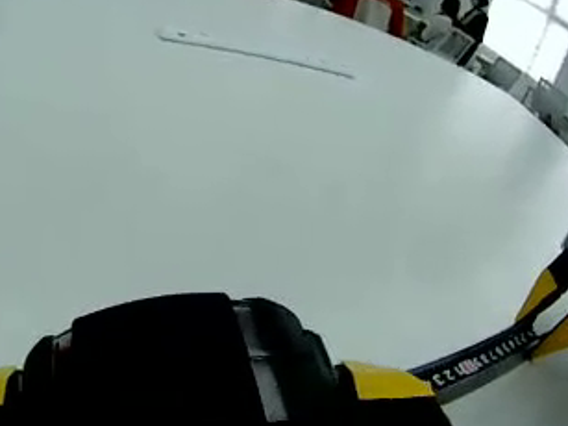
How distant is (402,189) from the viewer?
13.84 inches

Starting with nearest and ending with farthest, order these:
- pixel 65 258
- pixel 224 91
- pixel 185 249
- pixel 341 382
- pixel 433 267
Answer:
pixel 341 382 → pixel 65 258 → pixel 185 249 → pixel 433 267 → pixel 224 91

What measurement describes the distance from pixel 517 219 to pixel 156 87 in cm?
43.8

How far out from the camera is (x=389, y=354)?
20.5cm

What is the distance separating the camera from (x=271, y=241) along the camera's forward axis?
0.23 m

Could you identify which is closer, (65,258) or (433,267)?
(65,258)

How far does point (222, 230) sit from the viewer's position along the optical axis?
225mm

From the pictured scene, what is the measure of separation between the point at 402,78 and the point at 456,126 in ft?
0.53

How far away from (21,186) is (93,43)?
236 millimetres

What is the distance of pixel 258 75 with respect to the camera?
1.411 feet

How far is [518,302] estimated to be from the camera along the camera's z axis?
0.971 ft

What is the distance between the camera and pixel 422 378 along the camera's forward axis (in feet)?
0.62

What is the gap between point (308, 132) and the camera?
362mm

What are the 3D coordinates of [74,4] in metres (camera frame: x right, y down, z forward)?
(-0.272, -0.282, 0.419)

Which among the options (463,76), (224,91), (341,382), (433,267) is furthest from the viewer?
(463,76)

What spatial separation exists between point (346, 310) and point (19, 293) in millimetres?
170

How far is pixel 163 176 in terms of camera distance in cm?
23.9

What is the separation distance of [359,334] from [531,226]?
366 millimetres

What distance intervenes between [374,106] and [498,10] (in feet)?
21.54

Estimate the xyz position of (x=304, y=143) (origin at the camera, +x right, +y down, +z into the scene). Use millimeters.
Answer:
(19, -60, 342)

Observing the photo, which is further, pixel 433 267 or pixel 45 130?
pixel 433 267

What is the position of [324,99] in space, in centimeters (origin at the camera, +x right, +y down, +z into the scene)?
(5.1, -13.2, 44.9)

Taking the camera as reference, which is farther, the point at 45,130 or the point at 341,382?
the point at 45,130
